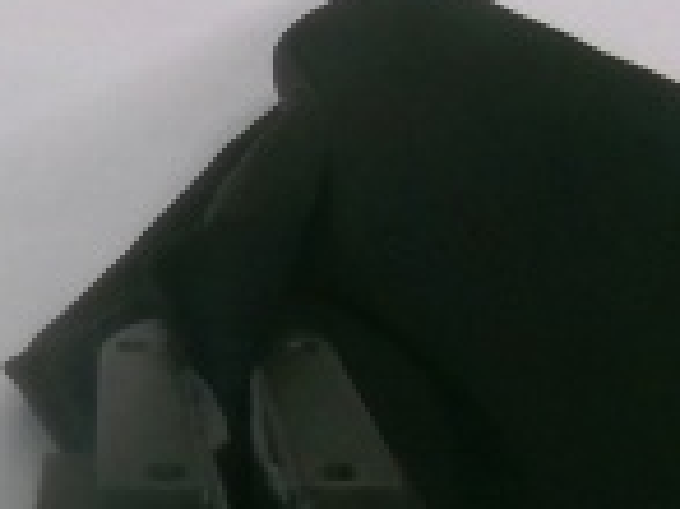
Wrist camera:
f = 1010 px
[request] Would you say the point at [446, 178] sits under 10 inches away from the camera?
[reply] Yes.
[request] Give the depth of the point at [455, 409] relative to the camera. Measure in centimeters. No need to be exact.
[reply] Roughly 18 centimeters from the viewpoint.
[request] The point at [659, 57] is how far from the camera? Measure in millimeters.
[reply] Looks like 247 millimeters.
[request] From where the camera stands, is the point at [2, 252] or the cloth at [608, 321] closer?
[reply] The point at [2, 252] sits closer.
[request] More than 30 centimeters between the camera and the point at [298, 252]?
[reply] No.
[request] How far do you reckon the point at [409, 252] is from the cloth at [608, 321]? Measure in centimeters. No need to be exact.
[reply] My estimate is 4 centimeters.
